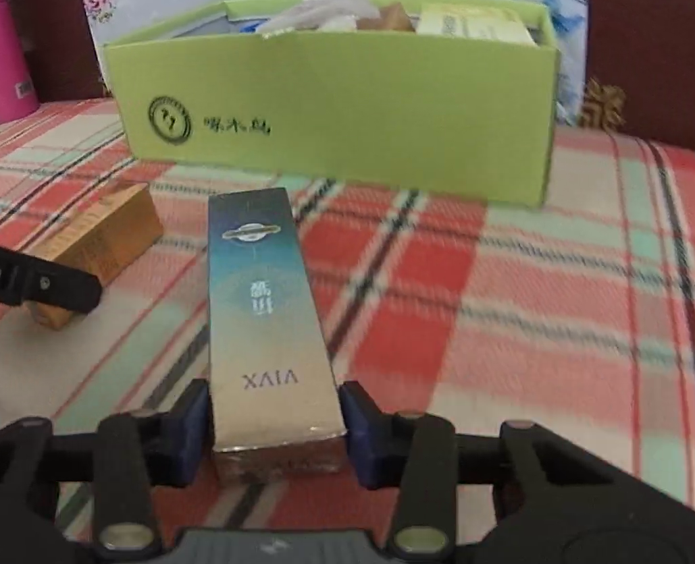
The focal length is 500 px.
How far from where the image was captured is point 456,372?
17.8 cm

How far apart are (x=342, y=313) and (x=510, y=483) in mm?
130

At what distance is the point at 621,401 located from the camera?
6.39 inches

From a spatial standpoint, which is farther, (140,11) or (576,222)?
(140,11)

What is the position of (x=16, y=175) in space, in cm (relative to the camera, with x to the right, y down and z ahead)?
(-26.2, -8.6, 33.2)

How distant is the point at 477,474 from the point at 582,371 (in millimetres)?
104

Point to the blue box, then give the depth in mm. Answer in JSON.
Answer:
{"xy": [265, 320], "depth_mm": 149}

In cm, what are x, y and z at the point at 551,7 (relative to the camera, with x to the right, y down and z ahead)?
(15.7, -19.7, 30.8)

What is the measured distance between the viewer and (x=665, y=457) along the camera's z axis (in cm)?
14.2

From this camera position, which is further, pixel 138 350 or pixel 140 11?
pixel 140 11

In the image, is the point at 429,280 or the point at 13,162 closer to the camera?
the point at 429,280

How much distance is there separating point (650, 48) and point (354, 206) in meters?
0.27

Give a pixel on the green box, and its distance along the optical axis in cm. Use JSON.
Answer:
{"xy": [340, 104], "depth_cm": 25.0}

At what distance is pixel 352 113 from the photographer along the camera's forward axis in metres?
0.25

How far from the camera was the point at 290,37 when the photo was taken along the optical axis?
233mm

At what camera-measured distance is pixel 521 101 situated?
0.708ft

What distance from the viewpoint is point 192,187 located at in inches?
11.41

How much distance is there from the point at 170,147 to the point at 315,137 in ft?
0.35

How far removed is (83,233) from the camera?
0.663 feet
